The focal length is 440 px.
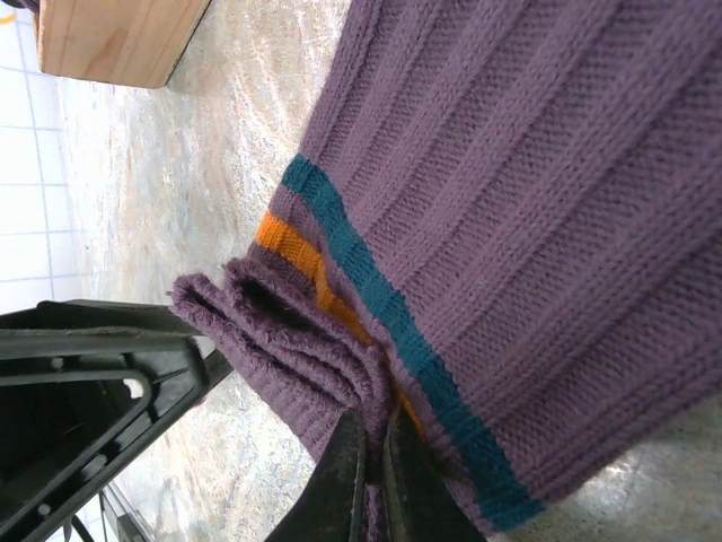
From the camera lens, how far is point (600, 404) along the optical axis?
61 mm

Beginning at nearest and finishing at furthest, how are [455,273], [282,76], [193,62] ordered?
[455,273]
[282,76]
[193,62]

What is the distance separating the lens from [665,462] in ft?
0.197

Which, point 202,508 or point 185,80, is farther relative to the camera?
point 202,508

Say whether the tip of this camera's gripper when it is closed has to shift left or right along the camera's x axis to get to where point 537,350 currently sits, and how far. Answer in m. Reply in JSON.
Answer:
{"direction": "right", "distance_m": 0.024}

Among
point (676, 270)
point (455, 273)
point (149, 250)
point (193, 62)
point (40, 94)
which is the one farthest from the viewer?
point (40, 94)

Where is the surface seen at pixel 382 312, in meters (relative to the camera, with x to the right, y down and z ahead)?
(0.004, 0.008, 0.091)

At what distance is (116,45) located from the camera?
17.5 cm

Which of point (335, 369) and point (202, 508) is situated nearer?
point (335, 369)

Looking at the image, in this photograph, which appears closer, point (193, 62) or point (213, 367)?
point (213, 367)

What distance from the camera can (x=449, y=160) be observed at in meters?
0.076

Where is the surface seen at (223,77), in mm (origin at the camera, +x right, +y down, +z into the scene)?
(-51, -70, 159)

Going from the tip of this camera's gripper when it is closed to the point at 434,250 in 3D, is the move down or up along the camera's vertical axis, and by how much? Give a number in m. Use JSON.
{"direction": "up", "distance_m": 0.039}

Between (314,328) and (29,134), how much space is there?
0.740 m

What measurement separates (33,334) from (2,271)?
637 mm

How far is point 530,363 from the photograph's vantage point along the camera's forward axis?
67mm

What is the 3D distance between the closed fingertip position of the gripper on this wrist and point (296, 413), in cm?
1.9

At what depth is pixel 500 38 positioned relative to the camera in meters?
0.065

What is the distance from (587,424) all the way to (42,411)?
0.169 m

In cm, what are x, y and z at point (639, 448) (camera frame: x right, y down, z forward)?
(3.9, 2.5, 6.2)

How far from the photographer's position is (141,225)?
0.913ft

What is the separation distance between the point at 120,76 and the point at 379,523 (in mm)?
210

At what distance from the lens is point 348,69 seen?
9.2 centimetres

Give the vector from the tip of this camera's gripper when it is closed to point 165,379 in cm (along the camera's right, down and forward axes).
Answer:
(-5.1, -0.8, 1.3)

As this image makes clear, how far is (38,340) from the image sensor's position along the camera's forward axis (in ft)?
0.333

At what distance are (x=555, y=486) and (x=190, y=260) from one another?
0.612 feet

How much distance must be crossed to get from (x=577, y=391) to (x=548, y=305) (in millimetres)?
13
